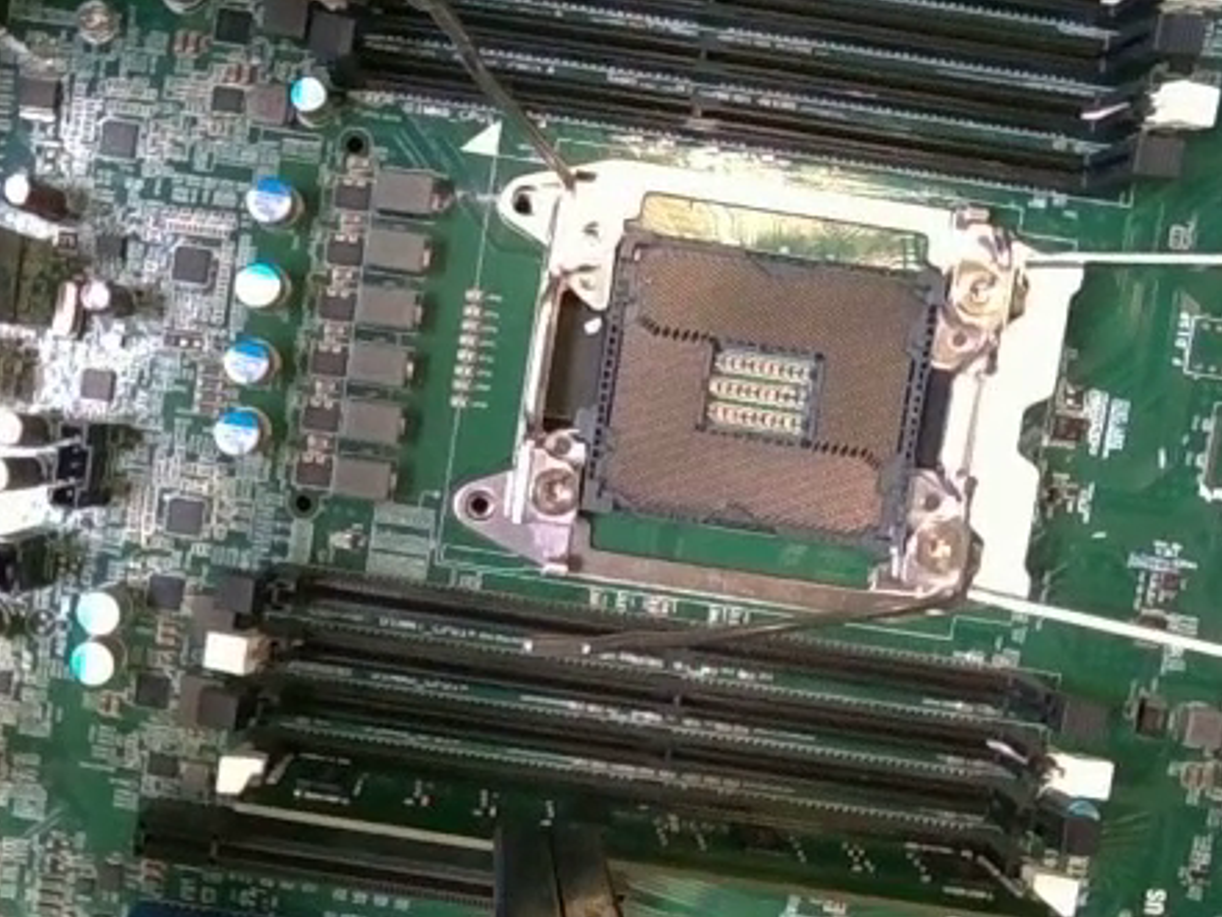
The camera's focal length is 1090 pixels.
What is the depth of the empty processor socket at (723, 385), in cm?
19.8
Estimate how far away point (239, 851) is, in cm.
19.8
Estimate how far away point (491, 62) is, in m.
0.199
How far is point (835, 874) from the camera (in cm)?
18.0
